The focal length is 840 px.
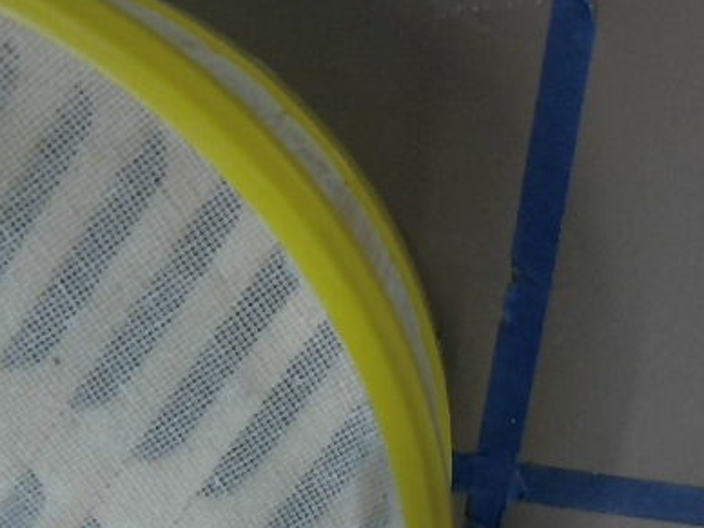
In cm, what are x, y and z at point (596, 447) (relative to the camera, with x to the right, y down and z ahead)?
(5.7, 4.3, 19.2)

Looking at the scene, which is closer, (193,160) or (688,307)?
(193,160)

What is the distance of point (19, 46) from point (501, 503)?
14.1 centimetres

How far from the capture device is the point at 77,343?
0.566 feet

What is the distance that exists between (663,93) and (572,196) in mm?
28

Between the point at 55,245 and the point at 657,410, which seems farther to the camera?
the point at 657,410

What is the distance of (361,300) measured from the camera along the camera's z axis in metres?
0.127

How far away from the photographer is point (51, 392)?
6.91 inches

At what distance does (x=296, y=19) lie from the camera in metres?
0.178

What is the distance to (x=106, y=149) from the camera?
162mm

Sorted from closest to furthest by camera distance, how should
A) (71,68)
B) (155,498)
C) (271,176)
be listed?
(271,176) < (71,68) < (155,498)

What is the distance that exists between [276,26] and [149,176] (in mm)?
44

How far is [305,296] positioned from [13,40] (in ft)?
0.229

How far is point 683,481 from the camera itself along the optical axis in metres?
0.192

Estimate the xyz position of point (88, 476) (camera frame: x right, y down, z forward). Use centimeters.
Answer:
(-5.5, 4.4, 17.9)

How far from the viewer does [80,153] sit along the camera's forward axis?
163 mm

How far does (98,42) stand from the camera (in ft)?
0.413

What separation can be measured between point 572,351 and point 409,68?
72 mm

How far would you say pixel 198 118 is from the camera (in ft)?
0.407

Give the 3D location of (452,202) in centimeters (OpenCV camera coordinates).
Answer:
(2.2, -1.3, 18.3)

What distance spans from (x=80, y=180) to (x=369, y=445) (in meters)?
0.075

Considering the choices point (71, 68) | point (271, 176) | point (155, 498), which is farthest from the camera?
point (155, 498)

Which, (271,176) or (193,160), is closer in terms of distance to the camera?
(271,176)
